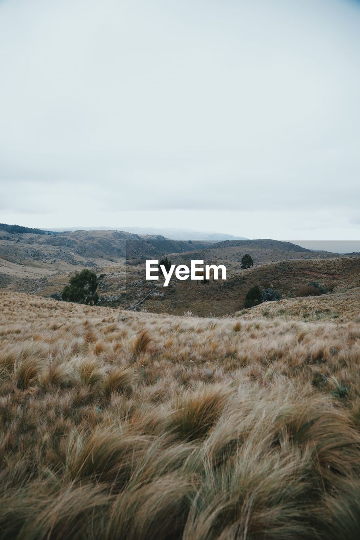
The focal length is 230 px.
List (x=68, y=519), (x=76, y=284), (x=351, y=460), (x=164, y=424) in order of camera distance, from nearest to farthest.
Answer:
(x=68, y=519) < (x=351, y=460) < (x=164, y=424) < (x=76, y=284)

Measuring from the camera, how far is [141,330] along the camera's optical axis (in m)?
5.52

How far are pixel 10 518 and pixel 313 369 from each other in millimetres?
3549

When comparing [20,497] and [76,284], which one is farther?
[76,284]

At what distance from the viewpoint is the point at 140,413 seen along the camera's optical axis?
2123 mm

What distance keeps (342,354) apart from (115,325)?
6.33 m

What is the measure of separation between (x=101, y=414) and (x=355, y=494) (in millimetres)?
2009

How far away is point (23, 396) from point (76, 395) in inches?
24.9

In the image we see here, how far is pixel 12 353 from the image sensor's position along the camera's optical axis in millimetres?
3750

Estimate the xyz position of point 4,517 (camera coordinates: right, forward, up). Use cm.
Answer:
(-90, 115, -126)

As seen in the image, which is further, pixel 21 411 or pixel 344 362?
pixel 344 362

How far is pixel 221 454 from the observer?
1.66 metres

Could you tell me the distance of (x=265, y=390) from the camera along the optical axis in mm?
2605

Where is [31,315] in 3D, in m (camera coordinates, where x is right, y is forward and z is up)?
(-8.35, 12.72, -2.55)

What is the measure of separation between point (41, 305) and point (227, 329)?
1596 cm

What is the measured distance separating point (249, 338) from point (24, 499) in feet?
17.1

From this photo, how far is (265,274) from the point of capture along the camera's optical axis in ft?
147

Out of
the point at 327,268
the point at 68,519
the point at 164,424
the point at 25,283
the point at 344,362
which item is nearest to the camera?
the point at 68,519

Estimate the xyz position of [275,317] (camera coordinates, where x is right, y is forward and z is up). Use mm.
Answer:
(6028, 14234, -3014)

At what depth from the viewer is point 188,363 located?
408 cm

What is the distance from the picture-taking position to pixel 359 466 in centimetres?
152

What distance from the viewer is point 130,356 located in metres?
4.20

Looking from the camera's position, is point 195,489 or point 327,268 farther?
point 327,268
